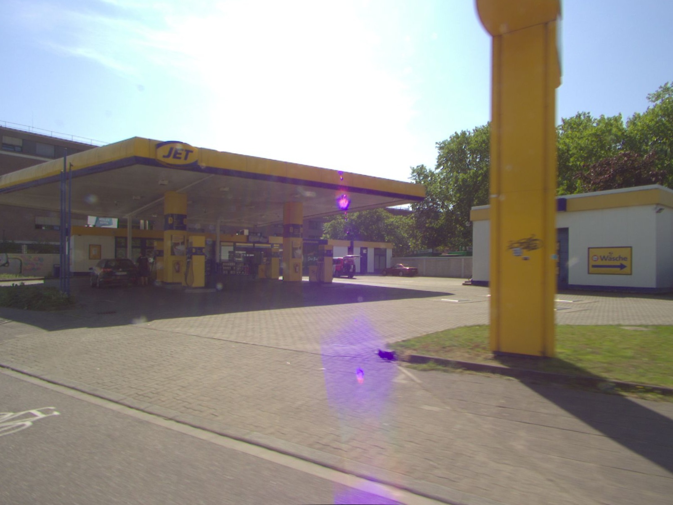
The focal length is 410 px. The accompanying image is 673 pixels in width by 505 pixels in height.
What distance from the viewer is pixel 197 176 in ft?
56.6

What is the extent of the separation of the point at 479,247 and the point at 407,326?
51.9ft

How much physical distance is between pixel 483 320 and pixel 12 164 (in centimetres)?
6196

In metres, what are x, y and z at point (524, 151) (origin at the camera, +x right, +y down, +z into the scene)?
(2.63, -1.36, 5.75)

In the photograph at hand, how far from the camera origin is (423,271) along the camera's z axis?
44282mm

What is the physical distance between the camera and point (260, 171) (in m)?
17.1

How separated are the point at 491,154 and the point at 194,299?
490 inches

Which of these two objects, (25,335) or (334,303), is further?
(334,303)

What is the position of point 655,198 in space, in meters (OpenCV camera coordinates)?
(13.44, -2.20, 17.07)

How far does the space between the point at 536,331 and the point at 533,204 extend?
169 cm

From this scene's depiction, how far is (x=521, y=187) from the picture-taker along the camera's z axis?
18.9 ft

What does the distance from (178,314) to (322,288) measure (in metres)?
9.12

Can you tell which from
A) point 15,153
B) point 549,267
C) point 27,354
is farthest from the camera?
point 15,153

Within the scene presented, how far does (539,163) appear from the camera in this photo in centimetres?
564

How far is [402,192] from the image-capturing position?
21.8 m

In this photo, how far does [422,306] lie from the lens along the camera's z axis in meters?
14.0

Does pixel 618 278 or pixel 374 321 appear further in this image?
pixel 618 278

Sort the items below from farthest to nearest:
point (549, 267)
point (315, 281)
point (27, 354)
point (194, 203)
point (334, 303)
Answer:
point (194, 203), point (315, 281), point (334, 303), point (27, 354), point (549, 267)

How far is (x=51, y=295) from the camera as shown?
13.1 metres

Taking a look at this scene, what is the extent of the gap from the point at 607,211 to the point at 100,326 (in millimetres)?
20324

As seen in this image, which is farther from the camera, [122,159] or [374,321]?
[122,159]

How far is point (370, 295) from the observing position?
58.2 ft

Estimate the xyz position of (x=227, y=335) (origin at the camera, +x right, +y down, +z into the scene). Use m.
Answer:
(-2.31, 1.69, 8.82)
